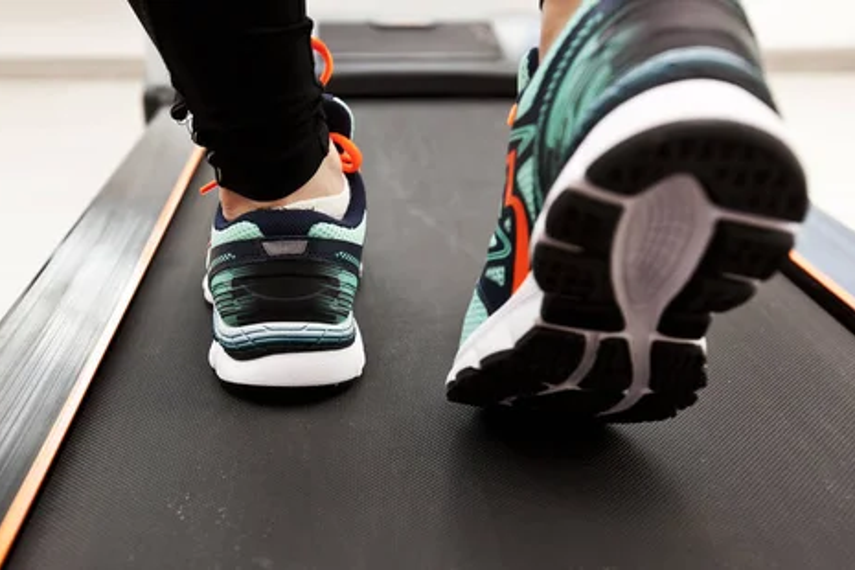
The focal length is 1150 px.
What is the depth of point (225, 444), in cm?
62.8
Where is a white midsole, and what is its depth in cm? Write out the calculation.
Location: (638, 230)
Edge pixels: (455, 377), (738, 87)
Apparent span = √((738 - 455)² + (377 - 87)²) = 405 px
True span ≈ 16.9 cm
Depth = focal length · true span / apparent span = 1150 · 16.9 / 405 = 48.0 cm
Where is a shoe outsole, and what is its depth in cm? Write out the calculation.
Location: (591, 282)
Edge pixels: (517, 407), (775, 138)
Apparent span = √((775 - 517)² + (407 - 138)²) = 373 px
True span ≈ 15.7 cm
Depth = focal length · true span / apparent span = 1150 · 15.7 / 373 = 48.4 cm
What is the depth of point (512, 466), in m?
0.612
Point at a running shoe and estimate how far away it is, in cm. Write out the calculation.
Location: (289, 284)
Edge pixels: (263, 383), (322, 45)
Apparent span = √((322 - 263)² + (383 - 45)²) = 343 px
True span ≈ 19.6 cm
Depth = focal length · true span / apparent span = 1150 · 19.6 / 343 = 65.7 cm
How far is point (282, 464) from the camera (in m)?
0.614
